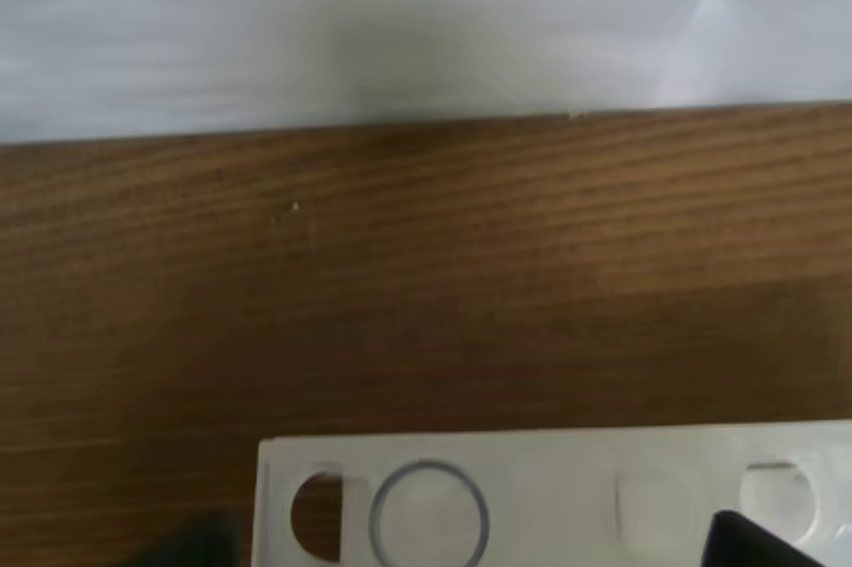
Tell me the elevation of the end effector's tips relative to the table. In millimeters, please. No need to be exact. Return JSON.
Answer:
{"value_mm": 109}
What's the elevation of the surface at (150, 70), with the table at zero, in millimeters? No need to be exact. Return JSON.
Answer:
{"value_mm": 31}
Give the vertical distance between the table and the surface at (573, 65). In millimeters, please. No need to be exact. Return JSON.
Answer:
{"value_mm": 25}
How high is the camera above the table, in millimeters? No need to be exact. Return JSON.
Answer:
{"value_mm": 212}
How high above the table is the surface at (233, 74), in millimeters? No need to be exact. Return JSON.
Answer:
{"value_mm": 26}
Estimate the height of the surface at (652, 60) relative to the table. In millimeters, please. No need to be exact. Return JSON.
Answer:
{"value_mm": 26}
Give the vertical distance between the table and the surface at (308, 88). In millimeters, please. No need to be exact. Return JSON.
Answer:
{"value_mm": 16}
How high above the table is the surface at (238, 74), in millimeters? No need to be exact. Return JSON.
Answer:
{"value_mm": 26}
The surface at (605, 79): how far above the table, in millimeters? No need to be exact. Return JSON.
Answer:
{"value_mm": 17}
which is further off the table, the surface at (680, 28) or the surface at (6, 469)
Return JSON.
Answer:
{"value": "surface at (680, 28)"}
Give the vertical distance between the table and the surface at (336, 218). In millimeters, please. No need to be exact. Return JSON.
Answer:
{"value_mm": 0}
